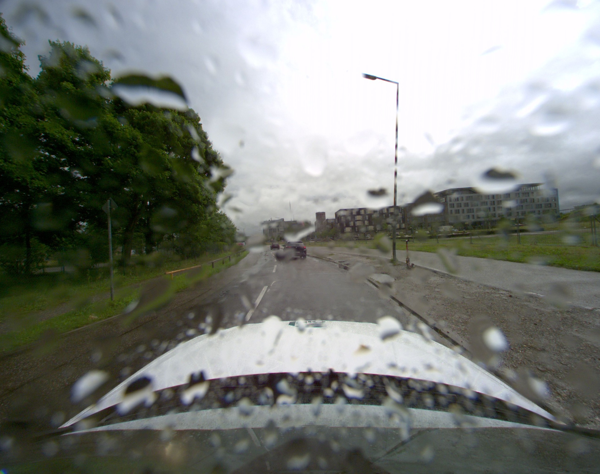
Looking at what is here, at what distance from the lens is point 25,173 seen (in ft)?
28.9

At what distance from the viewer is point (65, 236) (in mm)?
17946

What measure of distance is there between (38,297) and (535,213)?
23598 mm

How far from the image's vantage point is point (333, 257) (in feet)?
60.3

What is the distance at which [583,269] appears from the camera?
242 inches

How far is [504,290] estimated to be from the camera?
5180 millimetres

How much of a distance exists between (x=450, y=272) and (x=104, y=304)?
1053cm

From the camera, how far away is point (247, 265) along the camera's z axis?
15.9 metres

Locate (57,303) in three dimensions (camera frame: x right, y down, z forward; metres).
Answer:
(-7.64, 2.06, 6.95)

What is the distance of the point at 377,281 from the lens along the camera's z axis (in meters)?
7.56

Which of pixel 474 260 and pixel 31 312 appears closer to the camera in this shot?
pixel 31 312

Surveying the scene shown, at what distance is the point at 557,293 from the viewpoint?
14.5 feet

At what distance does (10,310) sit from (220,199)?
14798mm

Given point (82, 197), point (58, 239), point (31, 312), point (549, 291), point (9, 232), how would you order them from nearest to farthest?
point (549, 291), point (31, 312), point (82, 197), point (9, 232), point (58, 239)

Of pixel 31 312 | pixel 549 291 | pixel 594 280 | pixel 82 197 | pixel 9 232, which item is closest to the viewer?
pixel 549 291

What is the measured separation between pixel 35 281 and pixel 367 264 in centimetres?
2110

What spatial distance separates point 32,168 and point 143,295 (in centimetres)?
759

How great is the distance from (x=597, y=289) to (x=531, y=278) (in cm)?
138

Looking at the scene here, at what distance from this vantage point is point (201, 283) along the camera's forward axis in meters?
9.16

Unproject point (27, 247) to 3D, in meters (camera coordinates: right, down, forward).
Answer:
(-21.89, 0.92, 17.75)

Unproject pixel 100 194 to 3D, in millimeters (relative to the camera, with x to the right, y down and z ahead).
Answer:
(-10862, -2143, 11966)

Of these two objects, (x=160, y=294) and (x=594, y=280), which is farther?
(x=160, y=294)

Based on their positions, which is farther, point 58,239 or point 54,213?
point 58,239
